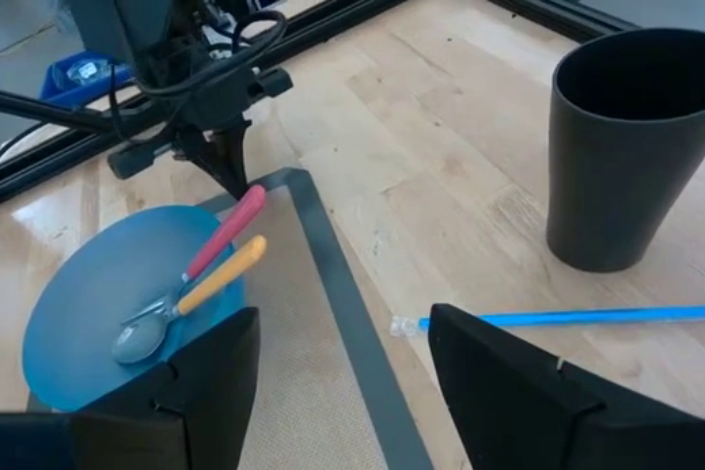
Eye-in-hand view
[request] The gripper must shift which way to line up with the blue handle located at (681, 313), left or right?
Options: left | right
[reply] right
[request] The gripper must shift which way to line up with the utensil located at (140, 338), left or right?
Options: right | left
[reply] left
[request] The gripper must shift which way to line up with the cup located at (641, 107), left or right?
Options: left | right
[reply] right
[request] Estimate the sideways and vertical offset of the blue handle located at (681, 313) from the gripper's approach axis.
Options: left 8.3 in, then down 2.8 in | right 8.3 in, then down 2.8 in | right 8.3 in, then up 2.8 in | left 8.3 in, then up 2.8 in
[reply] right 8.3 in, then down 2.8 in
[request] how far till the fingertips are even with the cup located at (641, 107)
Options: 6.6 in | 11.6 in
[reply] 6.6 in
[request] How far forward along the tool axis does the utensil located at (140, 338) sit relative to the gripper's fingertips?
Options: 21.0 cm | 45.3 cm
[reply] 21.0 cm
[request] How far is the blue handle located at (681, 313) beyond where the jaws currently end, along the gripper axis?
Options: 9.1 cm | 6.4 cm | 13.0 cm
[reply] 13.0 cm
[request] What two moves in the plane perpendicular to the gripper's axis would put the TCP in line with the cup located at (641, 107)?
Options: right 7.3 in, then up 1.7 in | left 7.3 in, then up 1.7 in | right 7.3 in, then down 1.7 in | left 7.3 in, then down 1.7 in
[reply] right 7.3 in, then up 1.7 in
